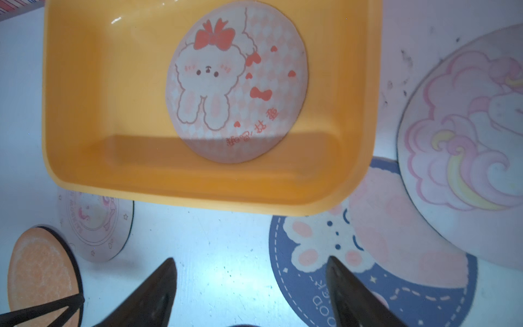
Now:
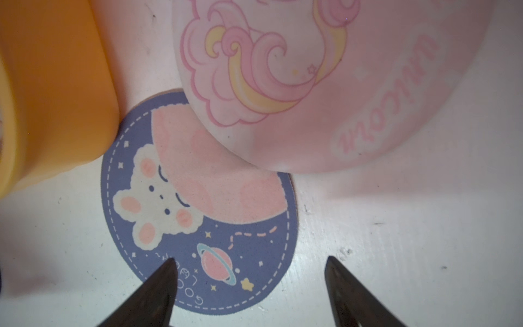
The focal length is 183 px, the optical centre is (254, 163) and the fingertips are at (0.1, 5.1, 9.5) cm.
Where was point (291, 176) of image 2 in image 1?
[477, 260]
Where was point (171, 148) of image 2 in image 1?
[364, 200]
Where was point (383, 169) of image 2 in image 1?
out of view
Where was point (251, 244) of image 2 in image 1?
[416, 302]
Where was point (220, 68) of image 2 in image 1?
[440, 160]
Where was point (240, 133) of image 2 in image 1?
[444, 212]
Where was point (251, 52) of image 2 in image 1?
[473, 158]
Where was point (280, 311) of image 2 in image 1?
out of view
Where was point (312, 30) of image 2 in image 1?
out of view
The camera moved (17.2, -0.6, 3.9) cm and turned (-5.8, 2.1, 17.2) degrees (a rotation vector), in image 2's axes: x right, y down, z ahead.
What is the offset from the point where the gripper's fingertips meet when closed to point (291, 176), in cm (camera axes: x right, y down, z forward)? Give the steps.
Same point in image 1: (477, 260)
Lens distortion: small
With the camera's turn undone = (477, 260) rotated by (5.8, -2.1, -17.2) degrees = (470, 171)
Disparity in x = 470 − 291 = 179 px
Pixels from centre = 470 − 254 = 216 px
Depth = (focal length × move right − pixels from centre × move ahead) / disparity = (183 × 17.2 − 216 × 3.9) / 179 = (3147.6 − 842.4) / 179 = 2305.2 / 179 = 12.9 cm
Right of the camera = (x − centre x) × depth / focal length = (291 − 254) × 12.9 / 183 = 2.6 cm
Down from the camera = (y − centre y) × depth / focal length = (176 − 163) × 12.9 / 183 = 0.9 cm
Offset = (right, down, depth) − fingertips = (2.6, 0.9, 12.9) − (0.1, 5.1, 9.5) = (2.5, -4.2, 3.4) cm
If I closed now, would that point be between the fingertips? no
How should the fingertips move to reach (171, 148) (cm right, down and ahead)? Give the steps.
Same point in image 1: (364, 200)
Lens distortion: small
With the camera's turn undone = (364, 200) rotated by (5.8, -2.1, -17.2) degrees = (358, 149)
Disparity in x = 358 − 171 = 187 px
Pixels from centre = 358 − 254 = 104 px
Depth = (focal length × move right − pixels from centre × move ahead) / disparity = (183 × 17.2 − 104 × 3.9) / 187 = (3147.6 − 405.6) / 187 = 2742 / 187 = 14.7 cm
Right of the camera = (x − centre x) × depth / focal length = (171 − 254) × 14.7 / 183 = -6.7 cm
Down from the camera = (y − centre y) × depth / focal length = (148 − 163) × 14.7 / 183 = -1.2 cm
Offset = (right, down, depth) − fingertips = (-6.7, -1.2, 14.7) − (0.1, 5.1, 9.5) = (-6.8, -6.3, 5.2) cm
If I closed now, would that point be between the fingertips? no
